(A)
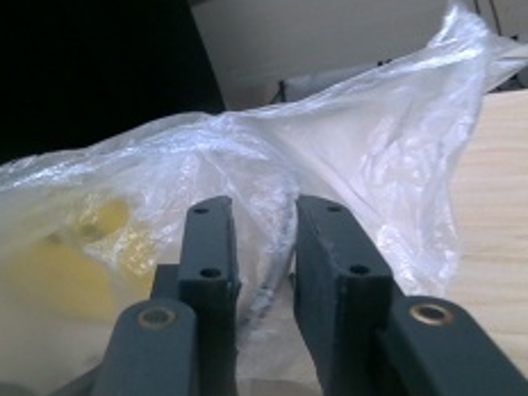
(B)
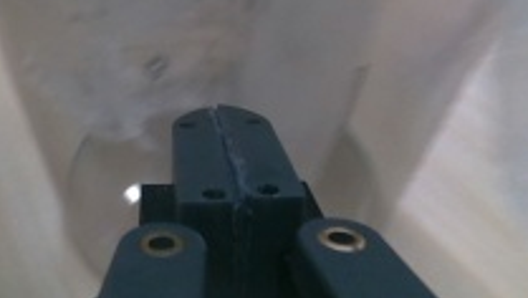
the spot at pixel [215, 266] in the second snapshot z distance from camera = 79 mm
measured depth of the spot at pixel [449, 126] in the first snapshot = 173 mm
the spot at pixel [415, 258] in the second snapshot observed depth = 237 mm
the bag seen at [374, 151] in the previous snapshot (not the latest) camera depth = 169 mm
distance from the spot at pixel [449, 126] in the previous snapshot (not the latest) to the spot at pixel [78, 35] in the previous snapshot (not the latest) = 1344 mm
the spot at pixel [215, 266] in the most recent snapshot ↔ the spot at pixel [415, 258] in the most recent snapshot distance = 173 mm
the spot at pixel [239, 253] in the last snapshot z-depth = 81 mm
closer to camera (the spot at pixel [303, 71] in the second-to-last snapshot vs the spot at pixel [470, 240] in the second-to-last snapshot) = the spot at pixel [470, 240] in the second-to-last snapshot
